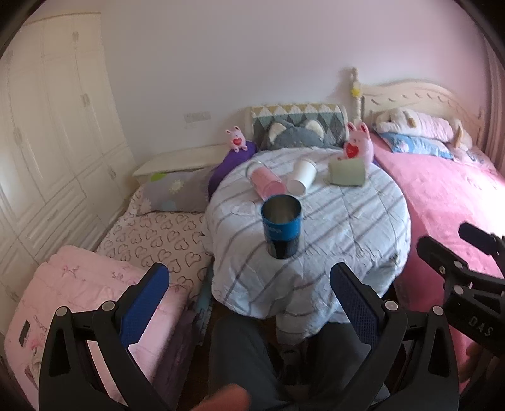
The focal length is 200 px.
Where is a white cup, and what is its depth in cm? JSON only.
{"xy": [301, 180], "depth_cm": 47.0}
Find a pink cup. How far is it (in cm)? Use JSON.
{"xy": [264, 183], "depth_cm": 46.1}
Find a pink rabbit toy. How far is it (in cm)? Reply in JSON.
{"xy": [358, 144], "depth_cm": 53.2}
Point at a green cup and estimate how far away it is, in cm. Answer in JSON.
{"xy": [347, 172], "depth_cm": 46.8}
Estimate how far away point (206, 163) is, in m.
1.407
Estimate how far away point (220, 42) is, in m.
1.089
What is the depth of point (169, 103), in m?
1.483
